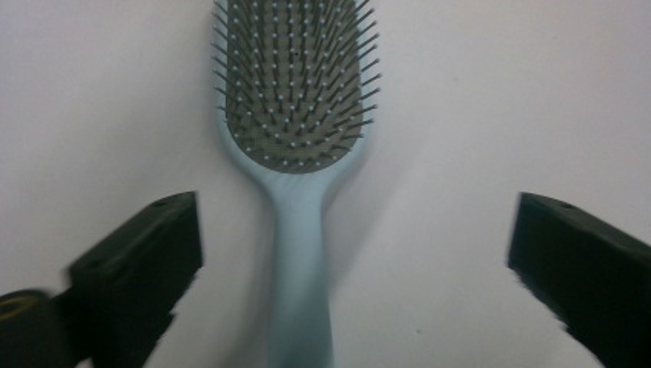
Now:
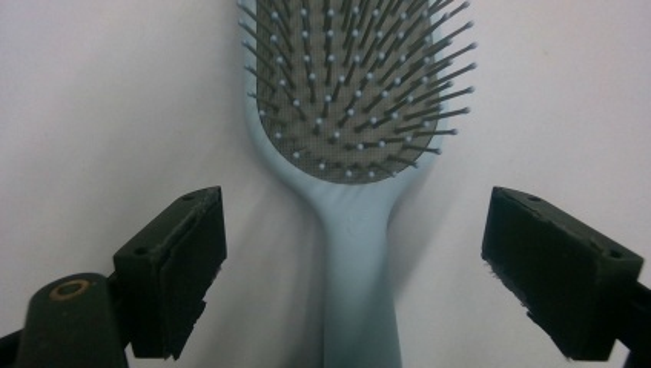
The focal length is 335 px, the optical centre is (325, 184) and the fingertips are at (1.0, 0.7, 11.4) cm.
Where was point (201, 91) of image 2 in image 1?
[185, 103]
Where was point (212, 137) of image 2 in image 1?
[192, 138]
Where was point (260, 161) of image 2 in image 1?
[227, 157]
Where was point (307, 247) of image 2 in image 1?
[263, 226]
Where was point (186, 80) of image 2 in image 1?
[173, 95]
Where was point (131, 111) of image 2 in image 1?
[128, 119]
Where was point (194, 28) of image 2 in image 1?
[180, 55]
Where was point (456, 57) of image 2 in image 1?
[369, 68]
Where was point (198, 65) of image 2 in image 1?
[183, 84]
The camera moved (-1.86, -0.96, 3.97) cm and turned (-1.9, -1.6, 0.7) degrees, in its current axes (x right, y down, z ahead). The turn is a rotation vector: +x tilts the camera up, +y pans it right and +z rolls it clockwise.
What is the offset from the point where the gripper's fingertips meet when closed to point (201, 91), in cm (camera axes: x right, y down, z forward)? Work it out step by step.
In image 1: (185, 103)
Lens distortion: small
With the camera's turn undone = (185, 103) rotated by (1.9, 1.6, -0.7) degrees = (194, 94)
Shift in x = 194 − 201 = -7 px, too small to triangulate
Depth ≈ 12.8 cm
Right of the camera = (x − centre x) × depth / focal length = (201 − 325) × 12.8 / 335 = -4.7 cm
Down from the camera = (y − centre y) × depth / focal length = (91 − 184) × 12.8 / 335 = -3.6 cm
From the fingertips = (right, down, depth) − fingertips = (-4.7, -3.6, 12.8) − (1.0, 0.7, 11.4) = (-5.7, -4.3, 1.4) cm
Between the fingers? no
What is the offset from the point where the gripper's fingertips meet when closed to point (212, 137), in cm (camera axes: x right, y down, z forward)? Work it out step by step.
In image 1: (192, 138)
Lens distortion: small
With the camera's turn undone = (192, 138) rotated by (1.9, 1.6, -0.7) degrees = (201, 129)
Shift in x = 201 − 212 = -11 px
Pixels from centre = 201 − 325 = -124 px
Depth = (focal length × move right − pixels from centre × move ahead) / shift = (335 × (-1.86) − (-124) × 3.97) / (-11) = (-623.1 − (-492.28)) / (-11) = -130.82 / (-11) = 11.9 cm
Right of the camera = (x − centre x) × depth / focal length = (212 − 325) × 11.9 / 335 = -4.0 cm
Down from the camera = (y − centre y) × depth / focal length = (137 − 184) × 11.9 / 335 = -1.7 cm
From the fingertips = (right, down, depth) − fingertips = (-4.0, -1.7, 11.9) − (1.0, 0.7, 11.4) = (-5.0, -2.4, 0.5) cm
Between the fingers? no
